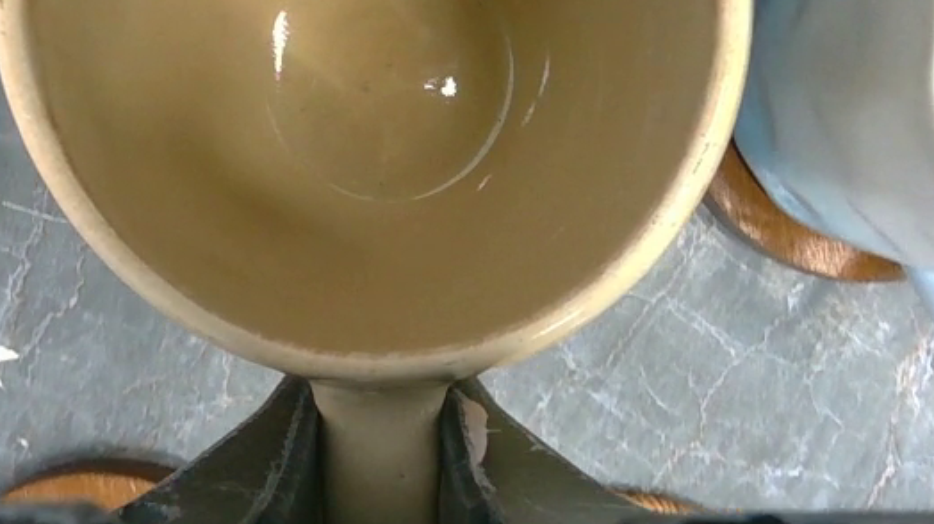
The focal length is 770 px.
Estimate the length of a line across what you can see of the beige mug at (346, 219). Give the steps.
True span ≈ 6.9 cm
Edges: (70, 219), (685, 219)
Span in pixels = 685 − 70 = 615 px
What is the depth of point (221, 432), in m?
0.222
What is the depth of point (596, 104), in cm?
11.3
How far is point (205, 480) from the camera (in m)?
0.085
